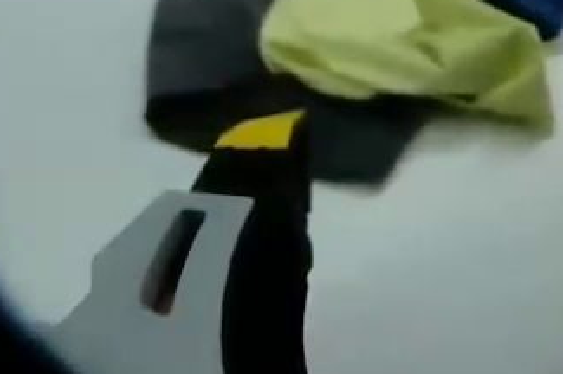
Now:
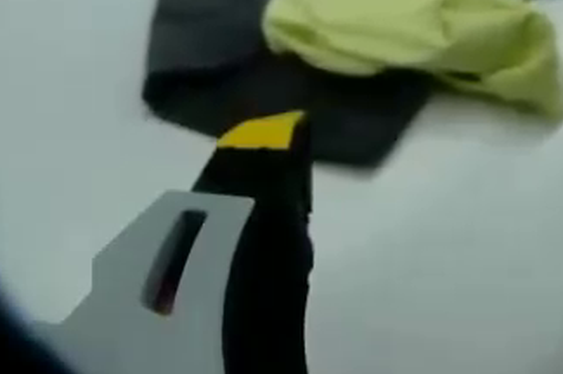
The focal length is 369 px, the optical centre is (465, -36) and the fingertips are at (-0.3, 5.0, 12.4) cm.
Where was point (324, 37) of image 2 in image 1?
[321, 59]
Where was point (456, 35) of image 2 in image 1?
[450, 57]
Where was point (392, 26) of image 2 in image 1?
[386, 49]
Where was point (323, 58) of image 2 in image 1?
[320, 80]
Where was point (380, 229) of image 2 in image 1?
[380, 246]
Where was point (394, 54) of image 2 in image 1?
[390, 78]
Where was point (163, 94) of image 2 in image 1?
[165, 115]
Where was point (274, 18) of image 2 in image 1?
[270, 39]
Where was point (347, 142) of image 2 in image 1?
[346, 158]
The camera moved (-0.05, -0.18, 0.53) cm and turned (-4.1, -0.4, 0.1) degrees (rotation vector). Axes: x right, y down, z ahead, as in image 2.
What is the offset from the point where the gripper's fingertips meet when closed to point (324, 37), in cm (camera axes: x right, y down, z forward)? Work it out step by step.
In image 1: (321, 59)
Lens distortion: too large to triangulate
Estimated depth ≈ 24.9 cm
Right of the camera ≈ -10.2 cm
Down from the camera ≈ 5.2 cm
Offset = (right, down, depth) − fingertips = (-10.2, 5.2, 24.9) − (-0.3, 5.0, 12.4) = (-9.9, 0.2, 12.5) cm
Between the fingers? no
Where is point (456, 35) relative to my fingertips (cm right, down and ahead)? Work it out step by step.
In image 1: (450, 57)
Lens distortion: small
Corrected for the turn = (450, 57) rotated by (4.1, 0.4, -0.1) degrees = (453, 29)
Parallax in y = 29 − 35 = -6 px, too small to triangulate
Estimated depth ≈ 24.8 cm
Right of the camera = (x − centre x) × depth / focal length = (456 − 465) × 24.8 / 369 = -0.6 cm
Down from the camera = (y − centre y) × depth / focal length = (35 − (-36)) × 24.8 / 369 = 4.8 cm
Offset = (right, down, depth) − fingertips = (-0.6, 4.8, 24.8) − (-0.3, 5.0, 12.4) = (-0.3, -0.2, 12.4) cm
Between the fingers? no
